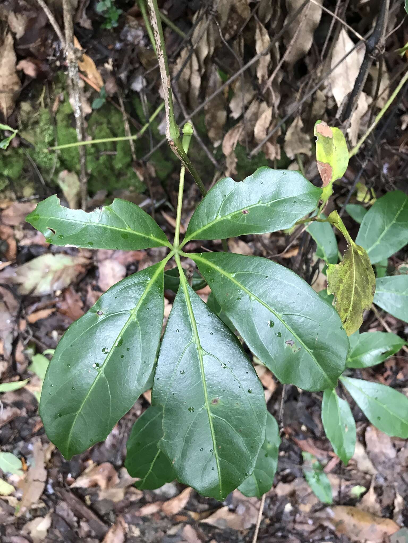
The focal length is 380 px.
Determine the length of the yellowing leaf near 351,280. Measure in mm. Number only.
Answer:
69
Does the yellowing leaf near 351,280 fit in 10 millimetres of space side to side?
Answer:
No
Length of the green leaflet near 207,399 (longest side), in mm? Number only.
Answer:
112
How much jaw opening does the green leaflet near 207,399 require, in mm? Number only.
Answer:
55
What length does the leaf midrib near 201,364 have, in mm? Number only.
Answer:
130
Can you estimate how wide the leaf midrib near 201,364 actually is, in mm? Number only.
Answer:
2
